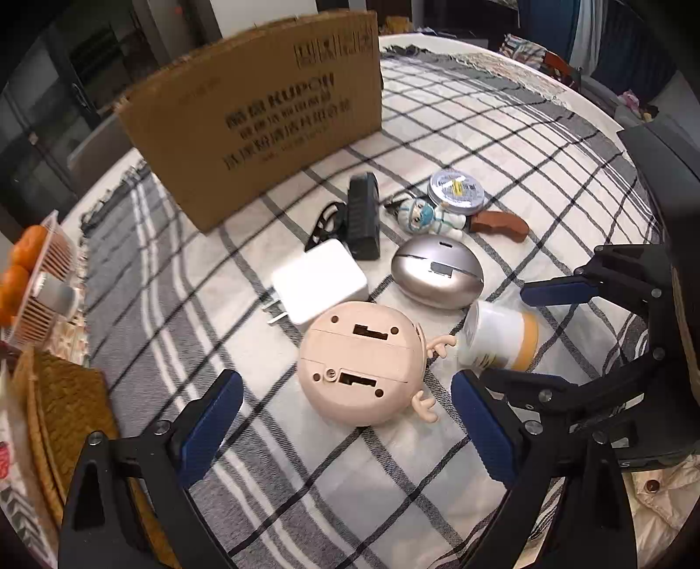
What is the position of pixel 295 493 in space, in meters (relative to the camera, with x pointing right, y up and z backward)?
(-0.032, -0.121, -0.132)

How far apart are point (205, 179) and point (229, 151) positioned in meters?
0.030

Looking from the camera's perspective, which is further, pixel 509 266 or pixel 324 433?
pixel 509 266

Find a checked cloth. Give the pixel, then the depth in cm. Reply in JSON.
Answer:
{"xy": [502, 131], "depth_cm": 26.1}

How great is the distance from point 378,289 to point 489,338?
8.4cm

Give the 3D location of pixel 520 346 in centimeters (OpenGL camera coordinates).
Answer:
(9.2, -2.6, -12.0)

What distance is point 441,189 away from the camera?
195mm

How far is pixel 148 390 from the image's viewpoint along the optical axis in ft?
0.554

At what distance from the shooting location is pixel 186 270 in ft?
0.700

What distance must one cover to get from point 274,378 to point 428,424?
10.2 cm

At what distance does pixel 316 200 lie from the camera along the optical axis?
22.8cm

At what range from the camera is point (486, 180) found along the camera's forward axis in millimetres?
221

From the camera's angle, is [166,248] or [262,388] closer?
[262,388]

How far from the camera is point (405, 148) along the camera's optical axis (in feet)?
0.823

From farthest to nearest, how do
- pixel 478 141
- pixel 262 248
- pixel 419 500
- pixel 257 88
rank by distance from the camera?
1. pixel 478 141
2. pixel 262 248
3. pixel 257 88
4. pixel 419 500

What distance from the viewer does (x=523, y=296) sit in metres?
0.160

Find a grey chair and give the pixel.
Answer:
(93, 144)

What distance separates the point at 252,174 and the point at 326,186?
6.9cm

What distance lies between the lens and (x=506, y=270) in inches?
7.09
